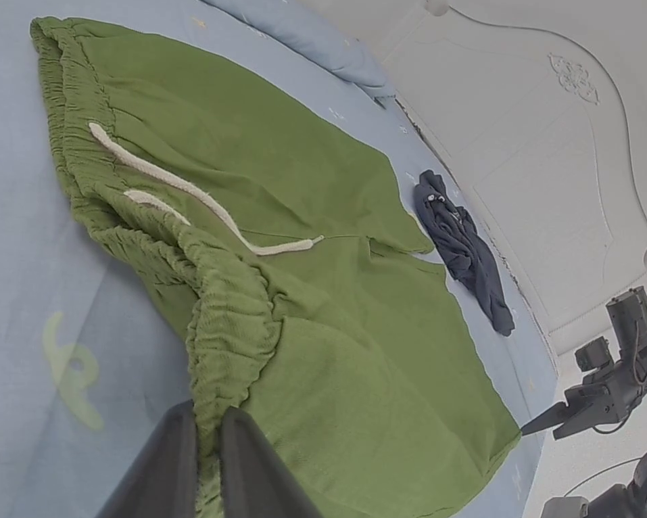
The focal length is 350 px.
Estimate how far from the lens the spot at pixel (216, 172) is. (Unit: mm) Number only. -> 206
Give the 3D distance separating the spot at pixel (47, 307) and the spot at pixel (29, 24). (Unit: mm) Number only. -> 249
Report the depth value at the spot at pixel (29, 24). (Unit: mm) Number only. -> 173
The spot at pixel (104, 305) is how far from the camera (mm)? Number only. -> 133
